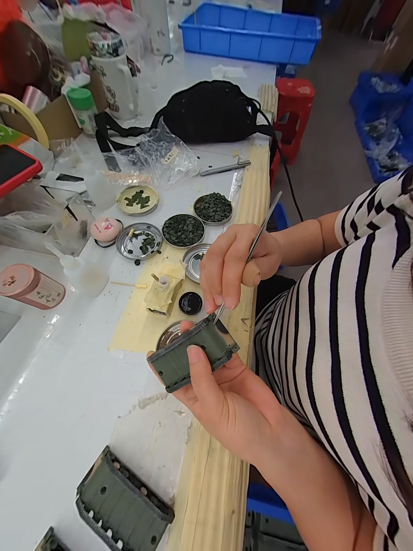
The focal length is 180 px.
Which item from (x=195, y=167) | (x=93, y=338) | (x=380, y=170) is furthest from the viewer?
(x=380, y=170)

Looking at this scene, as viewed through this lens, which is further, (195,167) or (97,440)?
(195,167)

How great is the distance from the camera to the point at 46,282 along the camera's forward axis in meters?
0.253

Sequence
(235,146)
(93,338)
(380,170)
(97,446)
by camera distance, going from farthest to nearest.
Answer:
(380,170) > (235,146) > (93,338) > (97,446)

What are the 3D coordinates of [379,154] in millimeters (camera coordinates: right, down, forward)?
(1622, -1139, 1719)

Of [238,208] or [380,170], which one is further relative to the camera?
[380,170]

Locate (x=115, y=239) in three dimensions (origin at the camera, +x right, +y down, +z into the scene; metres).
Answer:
(-0.164, -0.064, 0.329)

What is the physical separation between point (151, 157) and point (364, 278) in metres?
0.442

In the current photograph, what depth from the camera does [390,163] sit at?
1.674 m

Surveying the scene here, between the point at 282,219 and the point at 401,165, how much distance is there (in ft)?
5.174

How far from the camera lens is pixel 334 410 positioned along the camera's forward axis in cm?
15.8

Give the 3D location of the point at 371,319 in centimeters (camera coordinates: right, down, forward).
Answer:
(15.3, 4.0, 16.9)

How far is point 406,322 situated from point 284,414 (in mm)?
131

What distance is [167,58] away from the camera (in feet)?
2.468

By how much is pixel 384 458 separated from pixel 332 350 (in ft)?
0.247

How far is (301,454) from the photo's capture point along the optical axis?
0.164 metres

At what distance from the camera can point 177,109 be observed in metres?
0.434

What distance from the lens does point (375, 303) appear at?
0.170 m

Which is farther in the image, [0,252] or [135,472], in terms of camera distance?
[0,252]

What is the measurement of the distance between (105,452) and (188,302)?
199 mm

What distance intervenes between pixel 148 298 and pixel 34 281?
14.5 centimetres

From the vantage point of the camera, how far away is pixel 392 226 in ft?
0.616

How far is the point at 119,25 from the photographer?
633 mm
